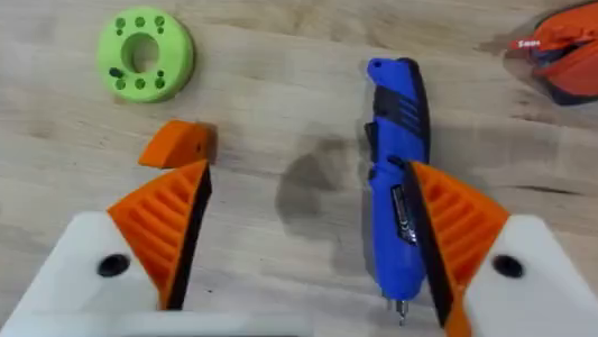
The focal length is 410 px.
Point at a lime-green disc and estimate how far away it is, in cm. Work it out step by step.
Pixel: (141, 23)
Endpoints: (98, 54), (193, 54)
Span in pixels = 193 − 98 = 95 px
Actual span ≈ 8.9 cm
Depth = focal length × actual span / span in pixels = 410 × 8.9 / 95 = 38.4 cm
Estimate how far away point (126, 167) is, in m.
0.401
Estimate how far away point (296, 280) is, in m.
0.384
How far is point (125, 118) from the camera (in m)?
0.401
